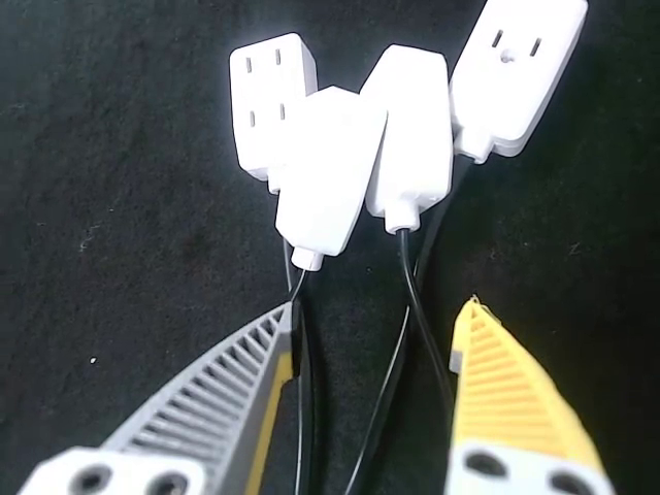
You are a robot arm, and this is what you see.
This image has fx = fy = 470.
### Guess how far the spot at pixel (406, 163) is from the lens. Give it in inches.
It's roughly 5.7 inches from the lens.

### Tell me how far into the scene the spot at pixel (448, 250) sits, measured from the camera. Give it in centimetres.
Roughly 15.8 centimetres.

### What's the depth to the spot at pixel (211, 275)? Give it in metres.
Around 0.183 metres.

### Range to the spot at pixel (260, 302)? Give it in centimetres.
Looks like 17.4 centimetres.

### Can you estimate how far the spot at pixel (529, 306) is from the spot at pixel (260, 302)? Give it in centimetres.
Somewhere around 9.1 centimetres.

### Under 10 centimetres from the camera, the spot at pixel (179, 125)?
no

